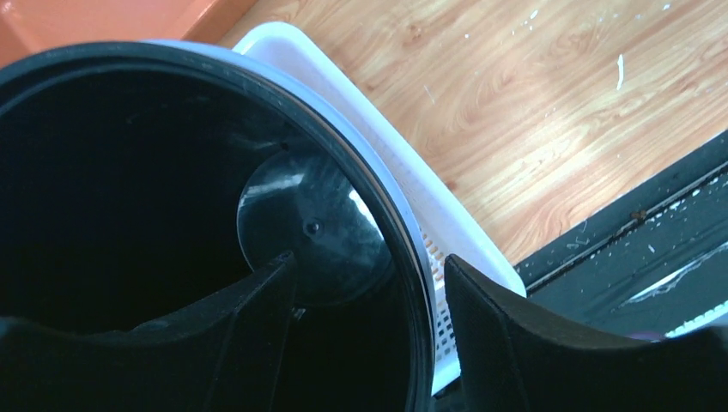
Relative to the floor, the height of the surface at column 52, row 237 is 10.0 inches.
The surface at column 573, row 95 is 0.0 inches above the floor.
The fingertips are 11.0 inches off the floor.
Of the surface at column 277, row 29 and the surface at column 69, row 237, the surface at column 277, row 29 is lower.
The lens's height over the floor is 16.7 inches.
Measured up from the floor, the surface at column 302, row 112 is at 11.7 inches.
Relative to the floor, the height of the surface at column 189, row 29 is 4.3 inches.
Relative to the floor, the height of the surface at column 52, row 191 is 10.2 inches.
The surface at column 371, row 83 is 0.0 inches above the floor.
